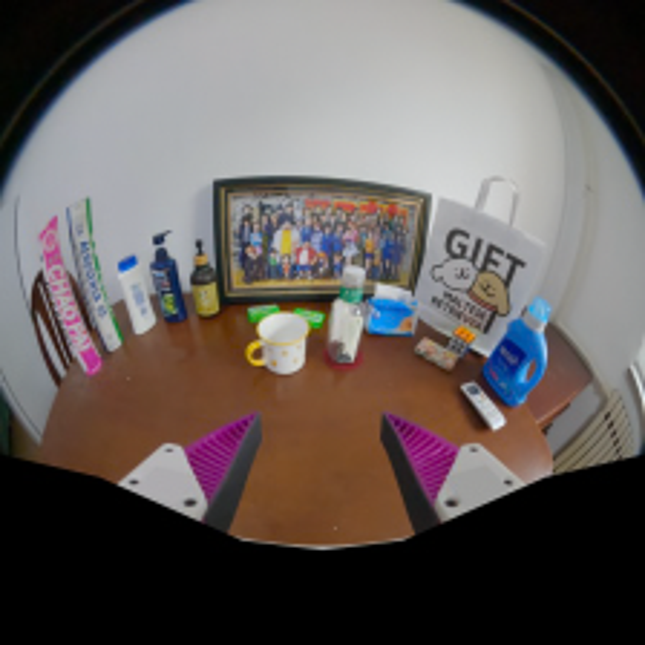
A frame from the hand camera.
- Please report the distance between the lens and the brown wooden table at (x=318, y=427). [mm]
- Roughly 397mm.
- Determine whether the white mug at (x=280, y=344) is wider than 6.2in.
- no
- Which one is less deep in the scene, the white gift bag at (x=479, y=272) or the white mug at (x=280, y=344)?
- The white mug, it seems.
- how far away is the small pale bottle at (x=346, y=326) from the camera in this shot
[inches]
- 18.1in.
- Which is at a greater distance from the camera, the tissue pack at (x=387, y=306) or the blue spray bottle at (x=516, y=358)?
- That's the tissue pack.
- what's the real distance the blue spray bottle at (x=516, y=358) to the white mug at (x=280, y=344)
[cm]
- They're about 48.9cm apart.
